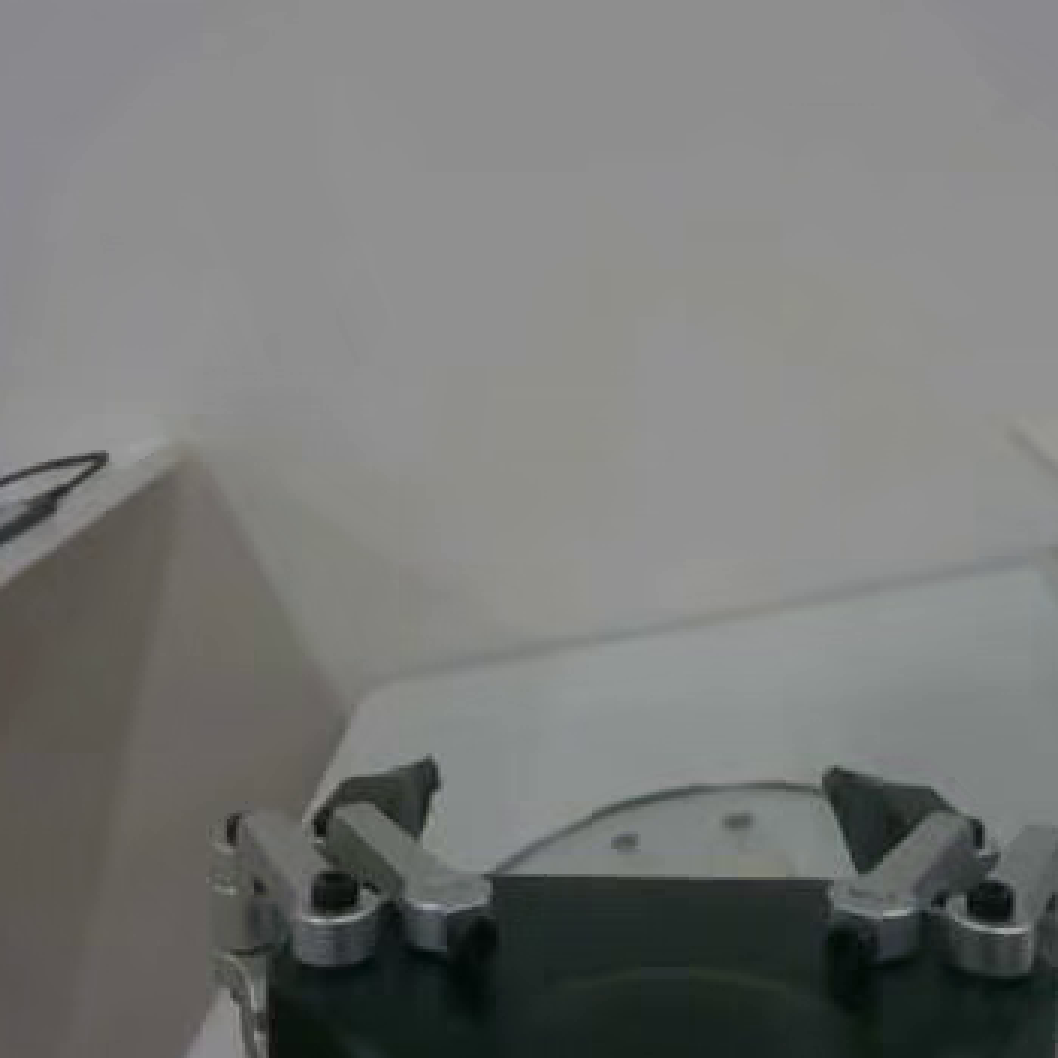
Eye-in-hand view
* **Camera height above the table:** 32 cm
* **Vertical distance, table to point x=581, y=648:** 0 cm
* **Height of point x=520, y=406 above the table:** 17 cm
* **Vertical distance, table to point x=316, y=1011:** 24 cm
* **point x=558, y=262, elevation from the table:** 25 cm
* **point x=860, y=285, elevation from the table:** 20 cm
